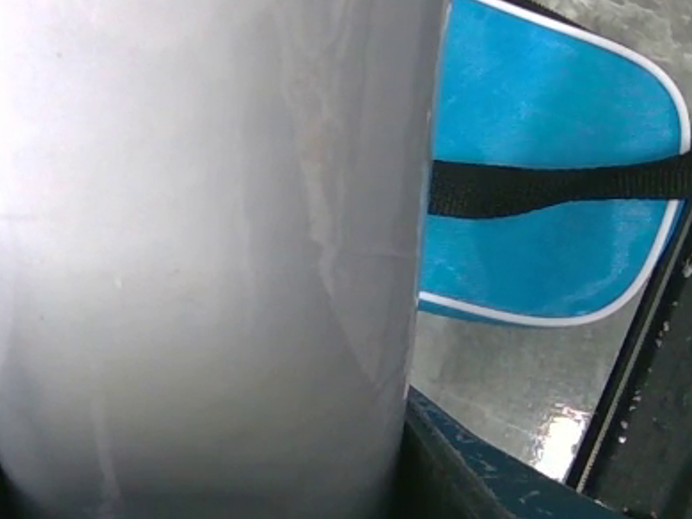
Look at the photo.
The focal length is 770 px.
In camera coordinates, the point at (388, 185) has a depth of 0.08 m.
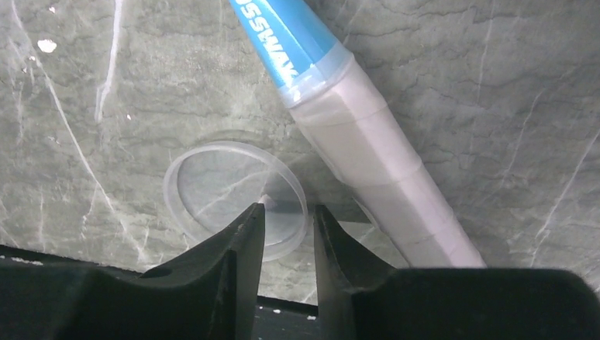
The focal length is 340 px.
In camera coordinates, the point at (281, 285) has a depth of 0.19 m.
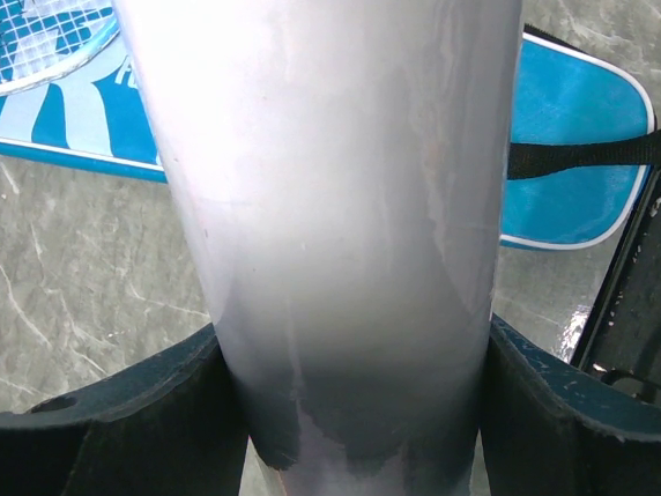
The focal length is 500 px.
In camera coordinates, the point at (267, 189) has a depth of 0.07 m.
